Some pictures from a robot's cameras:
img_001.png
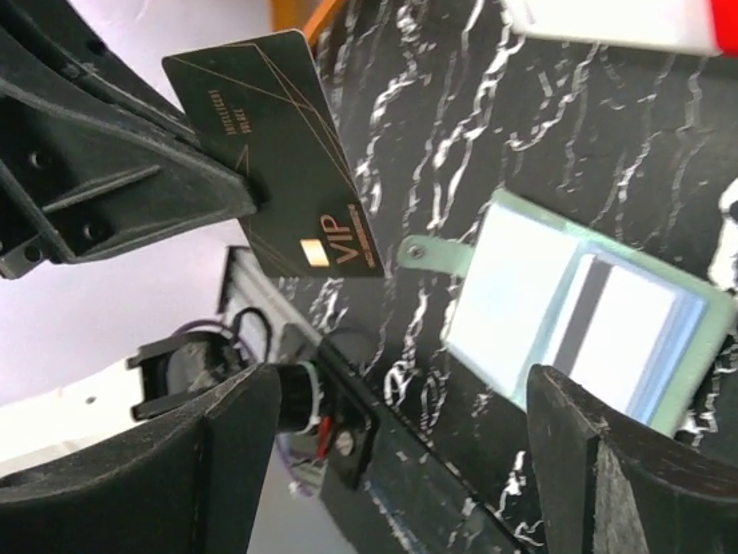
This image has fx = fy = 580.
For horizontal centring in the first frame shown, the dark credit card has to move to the right.
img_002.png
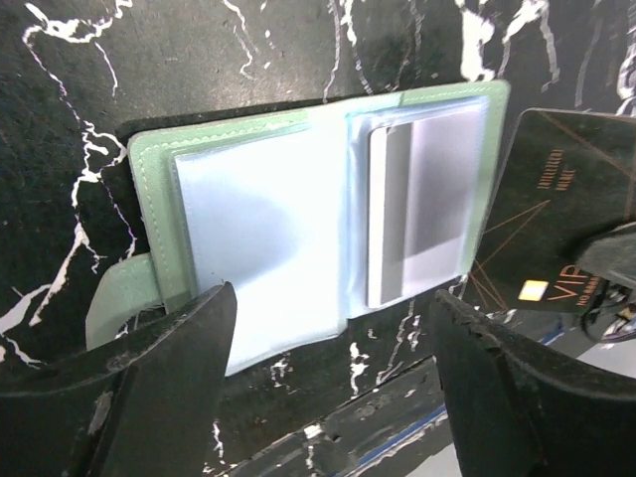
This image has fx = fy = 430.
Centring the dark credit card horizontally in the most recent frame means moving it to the left.
